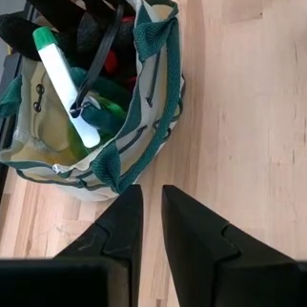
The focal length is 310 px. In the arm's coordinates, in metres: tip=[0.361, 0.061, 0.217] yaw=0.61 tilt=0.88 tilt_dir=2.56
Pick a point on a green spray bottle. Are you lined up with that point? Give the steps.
Green spray bottle: at (67, 82)
Where the gripper would land if lowered vertically: (233, 260)
Offset right in the picture ≈ -0.075 m
Offset up in the picture ≈ 0.106 m
Picture right, in the arm's axes = (cos(yaw), sin(yaw)) = (cos(0.61), sin(0.61)) = (0.820, 0.573)
Picture up, in the arm's axes = (-sin(yaw), cos(yaw)) = (-0.573, 0.820)
Move = offset right × picture right + offset up × picture up = -0.075 × (0.820, 0.573) + 0.106 × (-0.573, 0.820) = (-0.122, 0.044) m
Goal = tip + move = (0.361, 0.061) + (-0.122, 0.044) = (0.239, 0.105) m
Distance to move = √((-0.122)² + 0.044²) = 0.130 m
Lined up (within 0.02 m)? 0.130 ≥ 0.02, so no
